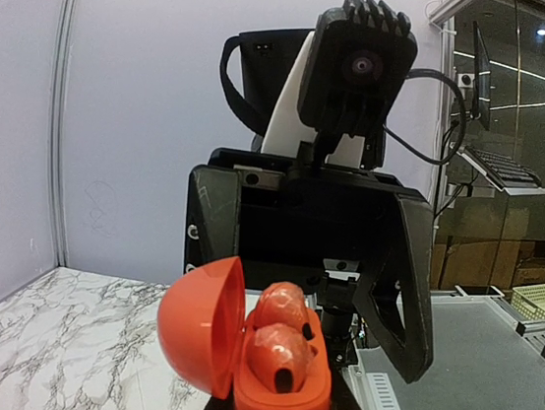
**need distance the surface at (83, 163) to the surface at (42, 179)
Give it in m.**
0.130 meters

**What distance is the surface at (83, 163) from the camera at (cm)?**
81.7 centimeters

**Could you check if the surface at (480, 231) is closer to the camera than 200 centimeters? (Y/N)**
N

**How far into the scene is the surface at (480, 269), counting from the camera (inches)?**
99.2 inches

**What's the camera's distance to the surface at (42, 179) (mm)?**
770 millimeters

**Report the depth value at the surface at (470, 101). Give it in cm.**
67.3 centimeters

